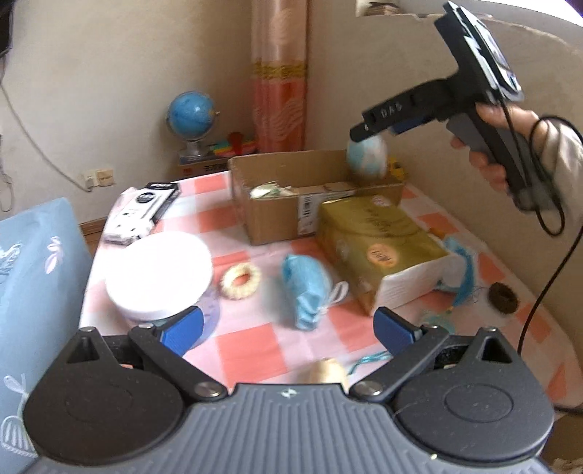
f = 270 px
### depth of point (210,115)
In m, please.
About 0.986 m

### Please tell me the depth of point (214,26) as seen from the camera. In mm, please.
About 881 mm

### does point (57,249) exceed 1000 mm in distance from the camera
No

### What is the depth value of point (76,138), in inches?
About 35.9 in

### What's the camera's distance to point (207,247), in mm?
About 347 mm

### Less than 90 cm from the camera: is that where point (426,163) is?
Yes

